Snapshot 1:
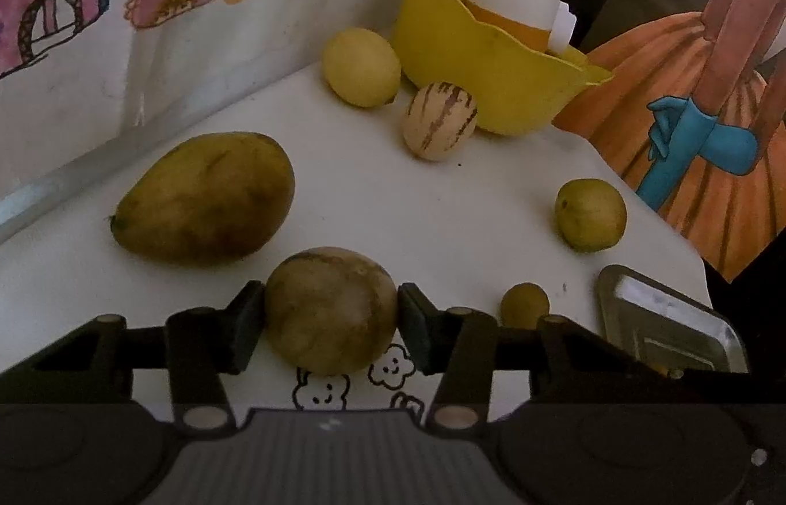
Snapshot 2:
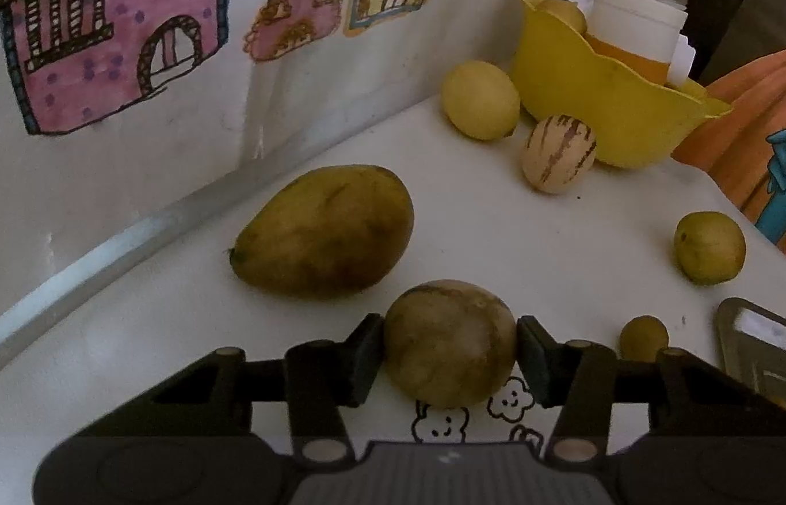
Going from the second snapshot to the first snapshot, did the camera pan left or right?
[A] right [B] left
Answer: [A] right
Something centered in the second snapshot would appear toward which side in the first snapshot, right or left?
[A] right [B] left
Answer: [B] left
